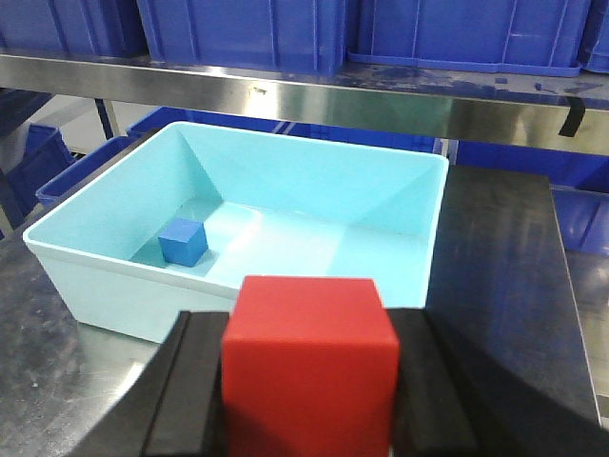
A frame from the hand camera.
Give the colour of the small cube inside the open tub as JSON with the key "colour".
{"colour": "blue"}
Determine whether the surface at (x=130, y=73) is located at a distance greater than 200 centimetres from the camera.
No
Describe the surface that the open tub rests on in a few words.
A dark, shiny tabletop
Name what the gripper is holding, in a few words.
A red cube
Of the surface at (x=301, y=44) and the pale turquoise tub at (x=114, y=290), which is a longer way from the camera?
The surface at (x=301, y=44)
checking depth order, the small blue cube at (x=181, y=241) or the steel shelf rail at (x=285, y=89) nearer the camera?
The small blue cube
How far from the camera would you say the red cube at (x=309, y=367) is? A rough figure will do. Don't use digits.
Nine centimetres
